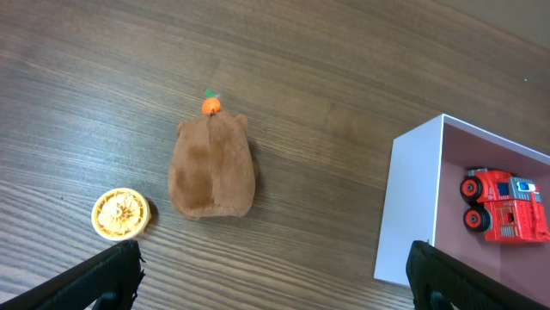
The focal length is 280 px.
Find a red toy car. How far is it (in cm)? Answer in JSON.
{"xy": [504, 214], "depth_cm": 34.3}
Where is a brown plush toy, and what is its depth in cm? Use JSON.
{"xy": [210, 173], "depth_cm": 25.1}
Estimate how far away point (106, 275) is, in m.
0.08
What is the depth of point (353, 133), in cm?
38.5
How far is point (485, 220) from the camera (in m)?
0.36
